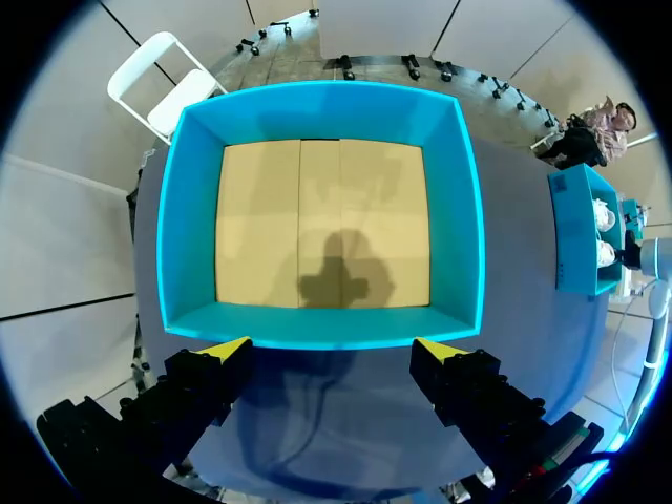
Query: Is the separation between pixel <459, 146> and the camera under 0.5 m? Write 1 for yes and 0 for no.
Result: 1
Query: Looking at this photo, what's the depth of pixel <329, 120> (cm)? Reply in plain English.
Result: From where the picture was taken, pixel <329, 120> is about 28.1 cm away.
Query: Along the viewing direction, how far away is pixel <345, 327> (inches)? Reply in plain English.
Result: Pixel <345, 327> lies at roughly 9.9 in from the camera.
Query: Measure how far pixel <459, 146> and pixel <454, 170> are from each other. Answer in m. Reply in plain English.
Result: In the real scene, pixel <459, 146> and pixel <454, 170> are separated by 0.035 m, point to point.
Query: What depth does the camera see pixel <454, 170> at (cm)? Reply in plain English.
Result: The distance between the lens and pixel <454, 170> is 24.3 cm.
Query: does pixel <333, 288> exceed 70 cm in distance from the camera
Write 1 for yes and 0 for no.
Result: 0
